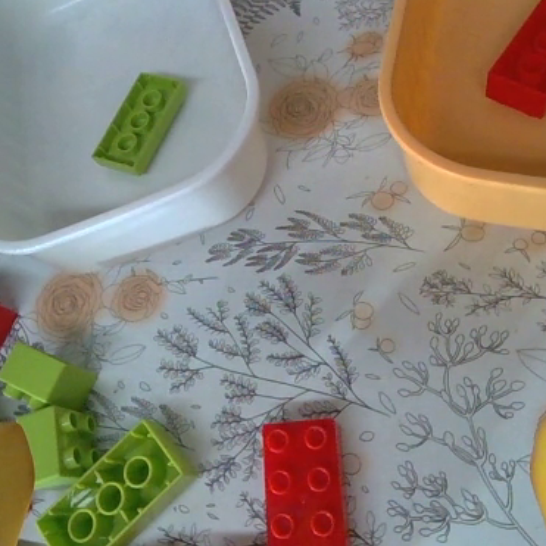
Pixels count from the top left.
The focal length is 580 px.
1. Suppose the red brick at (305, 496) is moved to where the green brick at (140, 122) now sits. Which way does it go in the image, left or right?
left
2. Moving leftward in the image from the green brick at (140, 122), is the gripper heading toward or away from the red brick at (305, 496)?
away from
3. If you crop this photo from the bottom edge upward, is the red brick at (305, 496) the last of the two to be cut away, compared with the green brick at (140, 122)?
no
